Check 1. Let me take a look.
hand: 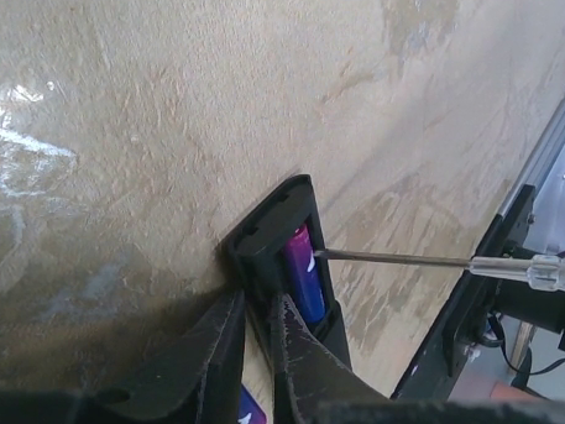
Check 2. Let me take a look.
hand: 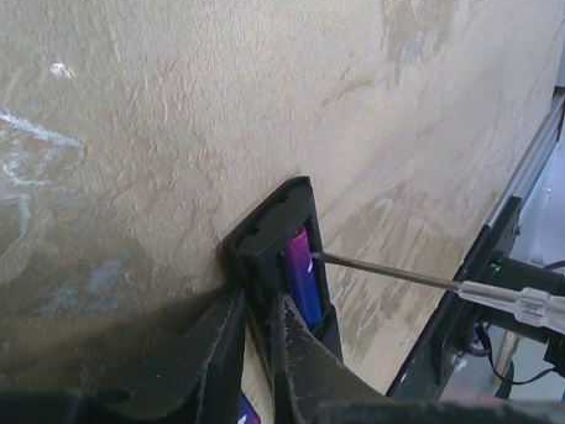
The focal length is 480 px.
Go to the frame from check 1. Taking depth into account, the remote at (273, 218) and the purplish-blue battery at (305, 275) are 2.5 centimetres apart.
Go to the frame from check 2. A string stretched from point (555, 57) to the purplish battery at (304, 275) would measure 46.3 centimetres.
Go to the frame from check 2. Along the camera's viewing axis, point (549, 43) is 44.4 centimetres out.
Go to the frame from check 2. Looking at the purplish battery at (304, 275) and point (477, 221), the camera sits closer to the purplish battery at (304, 275).
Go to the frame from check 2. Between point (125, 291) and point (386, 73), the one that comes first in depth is point (125, 291).
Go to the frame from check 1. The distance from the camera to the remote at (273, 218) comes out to 14.7 centimetres.
